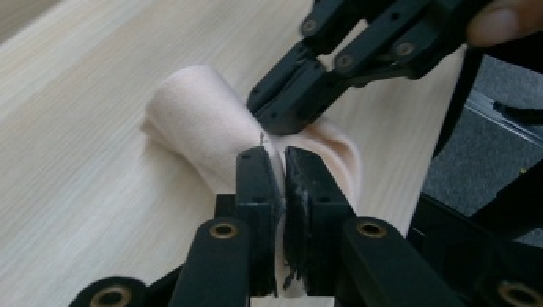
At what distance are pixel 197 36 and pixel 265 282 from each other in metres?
0.17

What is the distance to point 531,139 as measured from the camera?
3.792 feet

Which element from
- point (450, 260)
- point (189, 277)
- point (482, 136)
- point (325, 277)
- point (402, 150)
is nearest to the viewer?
point (189, 277)

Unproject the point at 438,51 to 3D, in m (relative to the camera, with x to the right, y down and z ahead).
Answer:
(0.059, -0.037, 0.126)

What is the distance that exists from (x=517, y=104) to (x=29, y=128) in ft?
4.72

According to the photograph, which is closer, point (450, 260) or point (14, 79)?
point (14, 79)

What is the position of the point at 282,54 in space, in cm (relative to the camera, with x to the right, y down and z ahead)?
(0.6, -6.2, 21.2)

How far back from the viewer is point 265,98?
0.507ft

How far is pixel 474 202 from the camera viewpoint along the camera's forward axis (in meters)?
0.98

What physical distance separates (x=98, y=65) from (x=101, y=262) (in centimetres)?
10.3

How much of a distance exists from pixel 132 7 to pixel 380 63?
5.97 inches

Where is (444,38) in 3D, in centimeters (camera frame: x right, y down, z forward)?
(6.0, -4.0, 12.2)

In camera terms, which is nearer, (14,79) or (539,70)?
(14,79)

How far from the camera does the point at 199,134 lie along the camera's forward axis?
11.9 cm

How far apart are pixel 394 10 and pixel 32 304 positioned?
17.3 cm

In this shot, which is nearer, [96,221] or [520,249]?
[96,221]

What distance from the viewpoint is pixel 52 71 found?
0.548 ft

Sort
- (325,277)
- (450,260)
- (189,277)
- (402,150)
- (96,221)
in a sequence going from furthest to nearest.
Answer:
1. (450,260)
2. (402,150)
3. (96,221)
4. (325,277)
5. (189,277)

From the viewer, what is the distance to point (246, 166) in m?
0.09

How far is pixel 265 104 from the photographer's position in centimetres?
15.5

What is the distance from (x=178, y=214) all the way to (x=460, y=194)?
3.318 ft

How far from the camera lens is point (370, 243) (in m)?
0.06

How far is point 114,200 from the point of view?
146mm
